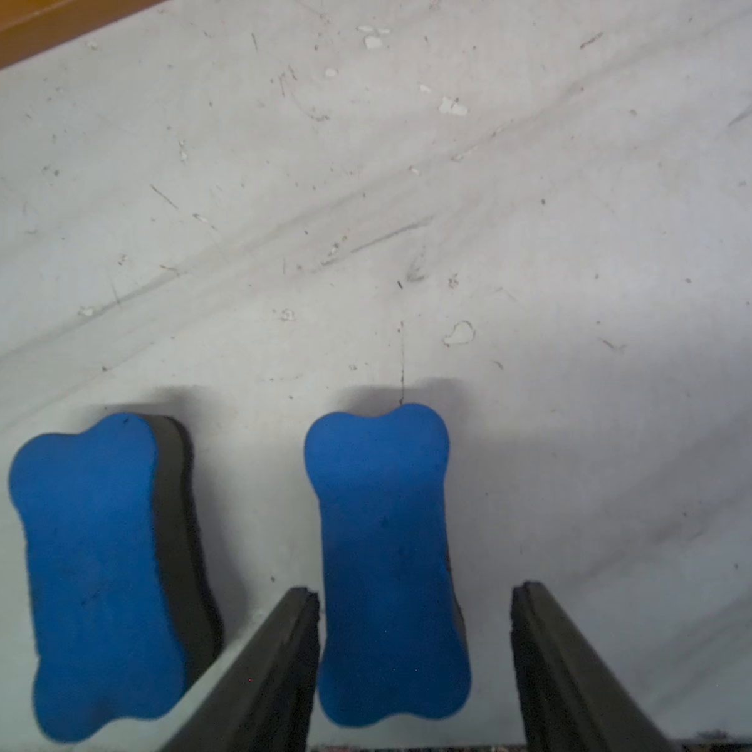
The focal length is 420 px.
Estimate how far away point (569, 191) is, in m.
0.140
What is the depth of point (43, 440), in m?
0.110
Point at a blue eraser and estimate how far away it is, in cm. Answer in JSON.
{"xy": [383, 553], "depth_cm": 10.5}
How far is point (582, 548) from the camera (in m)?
0.125
